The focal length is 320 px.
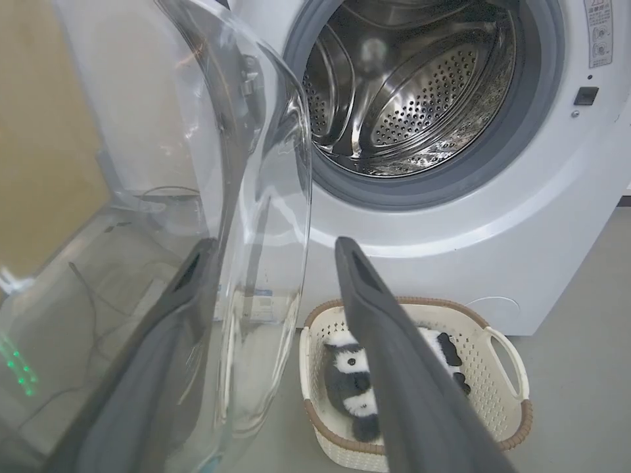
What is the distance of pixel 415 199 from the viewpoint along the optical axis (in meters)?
0.497

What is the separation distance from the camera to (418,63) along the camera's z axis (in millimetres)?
690

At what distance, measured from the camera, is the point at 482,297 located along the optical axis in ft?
1.943

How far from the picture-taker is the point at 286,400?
23.06 inches

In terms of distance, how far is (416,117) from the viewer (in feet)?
2.454

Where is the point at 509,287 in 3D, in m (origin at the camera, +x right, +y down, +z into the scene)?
(0.328, 0.086, 0.577)

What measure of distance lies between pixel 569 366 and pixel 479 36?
65.7cm

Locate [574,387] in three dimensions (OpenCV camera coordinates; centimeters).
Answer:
(46.7, 27.2, 61.1)

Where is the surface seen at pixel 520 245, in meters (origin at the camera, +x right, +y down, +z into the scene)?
(0.314, 0.013, 0.520)

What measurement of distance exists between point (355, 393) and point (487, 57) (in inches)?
26.37

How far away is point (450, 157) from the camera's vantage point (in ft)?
1.633

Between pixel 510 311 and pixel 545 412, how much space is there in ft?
0.575

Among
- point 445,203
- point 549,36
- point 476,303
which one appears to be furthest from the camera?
point 476,303

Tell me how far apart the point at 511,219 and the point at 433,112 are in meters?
0.337

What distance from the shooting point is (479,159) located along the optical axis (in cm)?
46.6

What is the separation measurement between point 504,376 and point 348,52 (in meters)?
0.668

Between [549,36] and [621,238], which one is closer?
[549,36]

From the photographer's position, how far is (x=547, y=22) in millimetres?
350

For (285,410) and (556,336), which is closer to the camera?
(285,410)

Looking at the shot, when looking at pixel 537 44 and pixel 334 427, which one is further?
pixel 334 427

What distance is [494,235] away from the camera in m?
0.509

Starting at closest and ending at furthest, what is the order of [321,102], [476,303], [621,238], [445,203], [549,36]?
[549,36], [445,203], [476,303], [321,102], [621,238]

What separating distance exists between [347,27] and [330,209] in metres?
0.433
